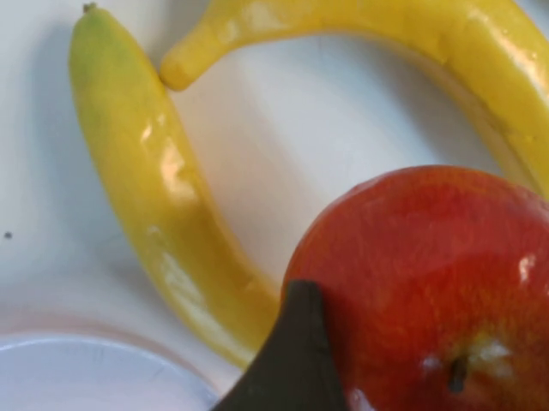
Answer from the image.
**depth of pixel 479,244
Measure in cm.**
About 9.1 cm

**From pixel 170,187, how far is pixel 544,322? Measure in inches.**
About 4.9 in

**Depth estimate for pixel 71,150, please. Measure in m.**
About 0.205 m

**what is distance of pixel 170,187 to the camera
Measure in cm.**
About 17.9 cm

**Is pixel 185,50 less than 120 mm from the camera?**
No

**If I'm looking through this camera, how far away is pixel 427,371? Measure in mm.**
About 91 mm

